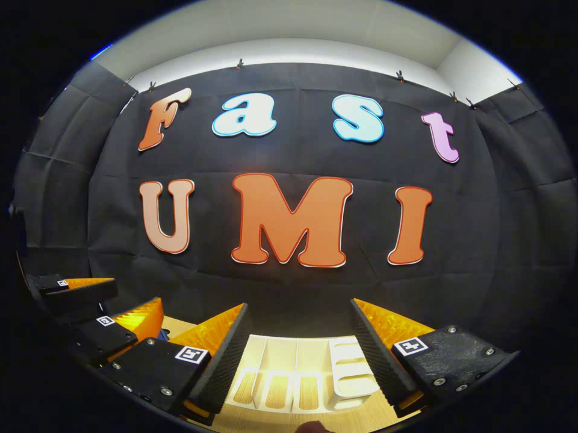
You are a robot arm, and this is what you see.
| point x=191, y=210 depth estimate | 23.4 inches. |
| point x=152, y=257 depth estimate | 24.4 inches. |
| point x=316, y=106 depth estimate | 22.8 inches. |
| point x=248, y=234 depth estimate | 22.6 inches. |
| point x=142, y=262 depth estimate | 23.7 inches. |
| point x=428, y=147 depth estimate | 22.0 inches. |
